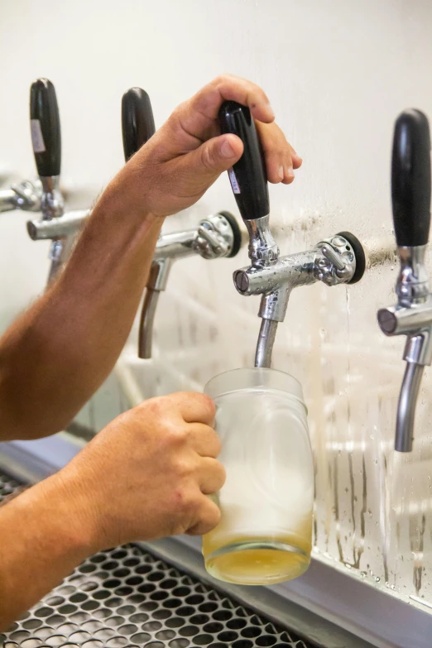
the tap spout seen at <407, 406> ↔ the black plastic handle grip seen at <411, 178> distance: 160 millimetres
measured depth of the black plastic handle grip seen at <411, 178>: 736 millimetres
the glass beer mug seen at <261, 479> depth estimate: 770 millimetres
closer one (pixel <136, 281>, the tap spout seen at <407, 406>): the tap spout seen at <407, 406>
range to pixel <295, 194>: 1026 millimetres
